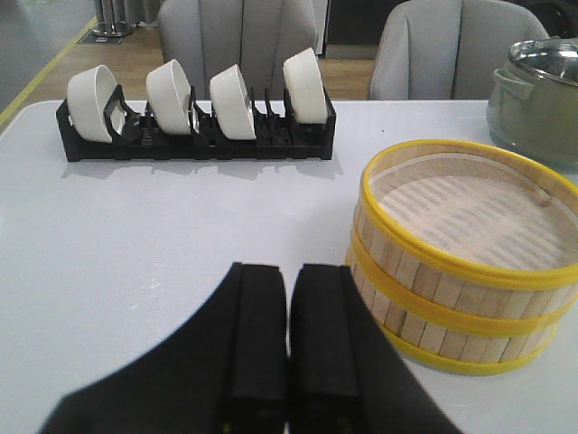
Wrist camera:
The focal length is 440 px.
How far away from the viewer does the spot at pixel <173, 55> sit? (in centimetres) 139.9 centimetres
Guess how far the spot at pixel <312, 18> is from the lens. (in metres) 1.348 metres
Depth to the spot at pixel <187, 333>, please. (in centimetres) 8.1 centimetres
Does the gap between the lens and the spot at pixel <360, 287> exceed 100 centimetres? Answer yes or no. no
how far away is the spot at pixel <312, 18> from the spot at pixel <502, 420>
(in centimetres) 121.9 centimetres
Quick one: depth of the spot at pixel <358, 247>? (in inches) 17.2 inches
